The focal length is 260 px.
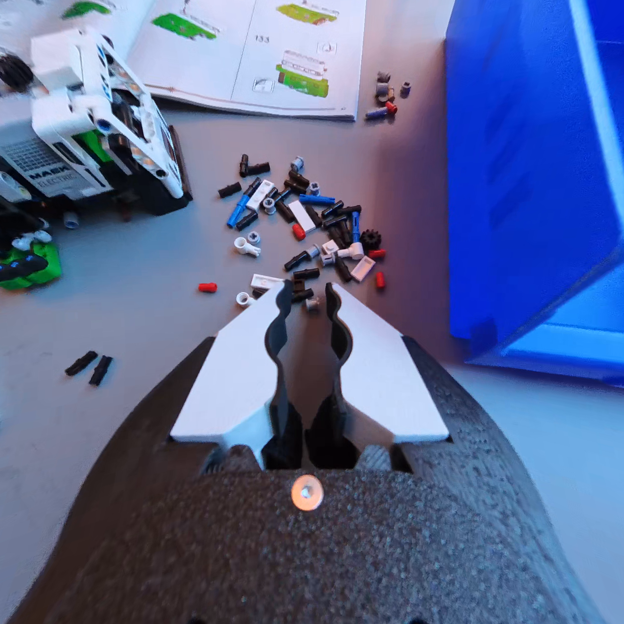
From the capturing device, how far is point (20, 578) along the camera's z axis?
0.401 feet

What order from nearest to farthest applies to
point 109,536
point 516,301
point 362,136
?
point 109,536 → point 516,301 → point 362,136

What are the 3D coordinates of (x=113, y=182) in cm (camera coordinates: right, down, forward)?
(-11.3, -7.4, 14.9)

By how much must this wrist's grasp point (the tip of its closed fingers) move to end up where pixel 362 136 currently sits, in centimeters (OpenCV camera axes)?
(3.8, -11.6, 4.4)

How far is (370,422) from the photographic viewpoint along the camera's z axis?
66mm

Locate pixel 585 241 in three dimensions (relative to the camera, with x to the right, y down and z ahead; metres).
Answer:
(0.065, -0.017, 0.063)

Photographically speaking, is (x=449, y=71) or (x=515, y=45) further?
(x=449, y=71)

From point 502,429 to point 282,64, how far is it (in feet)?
0.99

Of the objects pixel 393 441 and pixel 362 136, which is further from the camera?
pixel 362 136

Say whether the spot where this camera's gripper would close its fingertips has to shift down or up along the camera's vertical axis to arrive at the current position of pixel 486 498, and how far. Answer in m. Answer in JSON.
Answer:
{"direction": "down", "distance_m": 0.052}

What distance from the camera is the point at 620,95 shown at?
0.20 meters

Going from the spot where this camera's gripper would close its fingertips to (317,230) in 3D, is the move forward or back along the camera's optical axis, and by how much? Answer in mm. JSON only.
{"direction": "forward", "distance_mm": 21}

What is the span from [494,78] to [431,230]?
0.246ft

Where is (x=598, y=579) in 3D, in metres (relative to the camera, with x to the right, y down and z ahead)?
(0.129, 0.120, 0.118)

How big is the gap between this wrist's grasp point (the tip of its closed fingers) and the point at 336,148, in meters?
0.12

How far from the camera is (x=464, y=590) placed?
0.04 m

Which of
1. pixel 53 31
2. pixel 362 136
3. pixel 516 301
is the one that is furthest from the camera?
pixel 53 31

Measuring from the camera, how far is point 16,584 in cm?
12.2

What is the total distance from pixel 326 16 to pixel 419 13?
0.08 metres

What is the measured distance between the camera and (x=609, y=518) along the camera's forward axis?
124 mm

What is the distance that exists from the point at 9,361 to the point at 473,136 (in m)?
0.29

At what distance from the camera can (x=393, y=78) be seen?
213 millimetres

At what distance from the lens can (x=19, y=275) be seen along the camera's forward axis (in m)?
0.15

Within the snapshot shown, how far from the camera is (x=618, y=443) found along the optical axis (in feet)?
0.44

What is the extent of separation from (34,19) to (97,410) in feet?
1.17

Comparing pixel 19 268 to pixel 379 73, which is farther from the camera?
pixel 379 73

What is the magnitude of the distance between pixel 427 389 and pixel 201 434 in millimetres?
61
